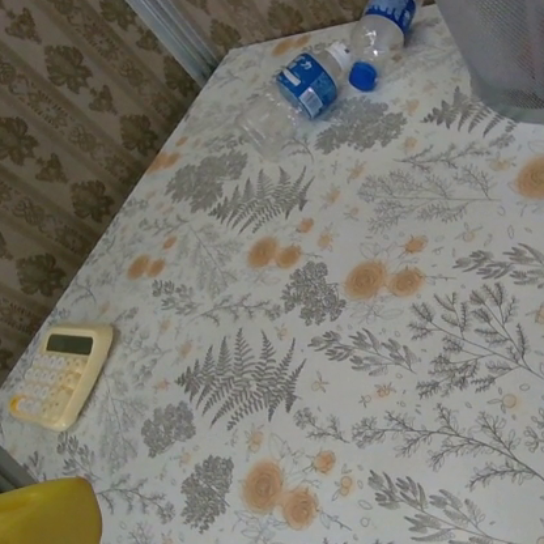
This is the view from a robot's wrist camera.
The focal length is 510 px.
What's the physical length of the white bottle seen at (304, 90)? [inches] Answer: 6.3 inches
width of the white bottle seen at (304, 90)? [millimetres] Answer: 67 millimetres
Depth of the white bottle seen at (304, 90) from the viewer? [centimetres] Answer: 59.0 centimetres
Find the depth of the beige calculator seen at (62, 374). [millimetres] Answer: 589 millimetres
